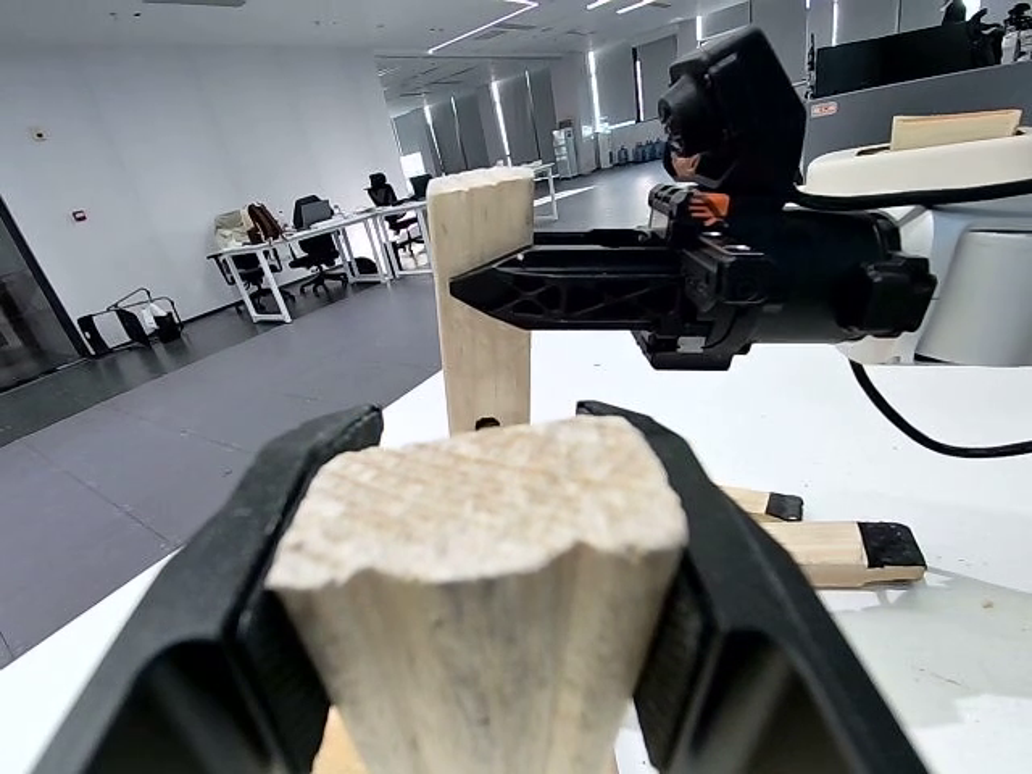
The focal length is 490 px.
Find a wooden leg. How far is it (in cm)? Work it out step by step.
Pixel: (471, 581)
Endpoints: (279, 595), (665, 595)
Size in the image = 665 − 279 = 386 px
Actual size ≈ 4.5 cm
Depth = focal length × actual size / size in the image = 490 × 4.5 / 386 = 5.7 cm
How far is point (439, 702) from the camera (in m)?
0.064
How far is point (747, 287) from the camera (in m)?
0.157
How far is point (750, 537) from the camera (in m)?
0.061
